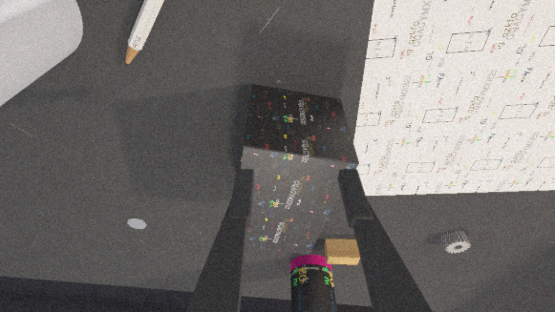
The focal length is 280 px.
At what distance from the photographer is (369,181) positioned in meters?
0.315

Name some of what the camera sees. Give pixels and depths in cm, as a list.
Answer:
- pencil (145,19): 19.2 cm
- coin (137,222): 37.3 cm
- gear (455,241): 36.9 cm
- box (294,165): 18.7 cm
- block (341,251): 38.0 cm
- mug (12,41): 14.7 cm

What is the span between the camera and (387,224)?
1.216ft

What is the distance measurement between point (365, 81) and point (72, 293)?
2.424 ft

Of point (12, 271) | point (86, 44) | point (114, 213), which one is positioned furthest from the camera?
point (12, 271)

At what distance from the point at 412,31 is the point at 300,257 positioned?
335 mm

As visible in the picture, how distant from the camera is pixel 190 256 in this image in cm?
43.6

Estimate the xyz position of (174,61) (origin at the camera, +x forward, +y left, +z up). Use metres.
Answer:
(0.223, 0.083, 0.076)

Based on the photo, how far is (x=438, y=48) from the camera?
0.706 ft

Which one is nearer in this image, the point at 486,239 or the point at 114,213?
the point at 114,213

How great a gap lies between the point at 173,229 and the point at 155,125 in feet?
0.591

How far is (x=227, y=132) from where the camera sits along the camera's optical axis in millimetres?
270

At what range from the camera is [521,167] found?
11.74 inches

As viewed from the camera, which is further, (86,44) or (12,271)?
(12,271)

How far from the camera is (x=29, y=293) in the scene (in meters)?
0.593

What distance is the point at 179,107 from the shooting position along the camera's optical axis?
252 mm

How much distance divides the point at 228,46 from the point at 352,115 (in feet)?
0.404

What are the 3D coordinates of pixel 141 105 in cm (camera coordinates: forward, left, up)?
(25.1, 12.3, 4.6)
